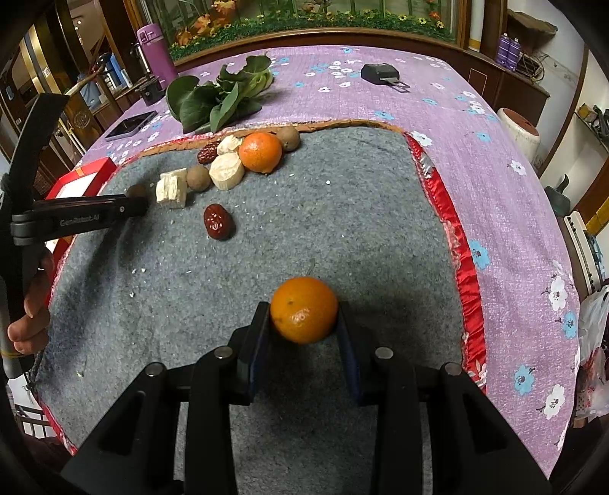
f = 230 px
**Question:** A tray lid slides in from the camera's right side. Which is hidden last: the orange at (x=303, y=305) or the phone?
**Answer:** The phone.

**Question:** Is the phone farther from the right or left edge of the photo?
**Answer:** Right.

